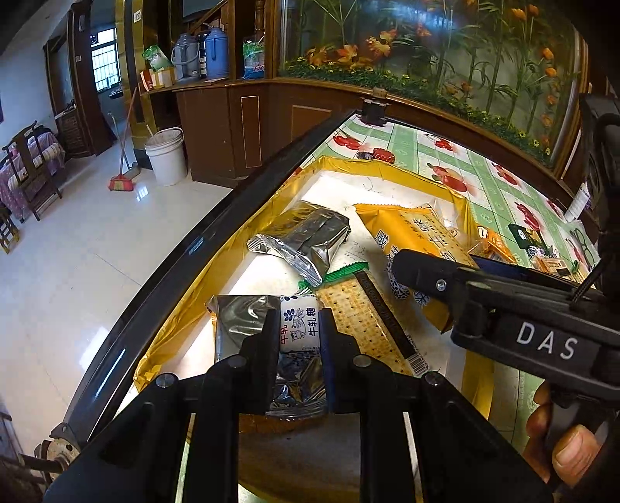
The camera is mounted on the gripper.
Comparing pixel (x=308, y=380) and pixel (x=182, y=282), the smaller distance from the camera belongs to pixel (x=308, y=380).
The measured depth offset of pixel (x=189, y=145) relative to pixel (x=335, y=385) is 132 cm.
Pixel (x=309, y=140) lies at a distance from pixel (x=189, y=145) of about 138 cm.
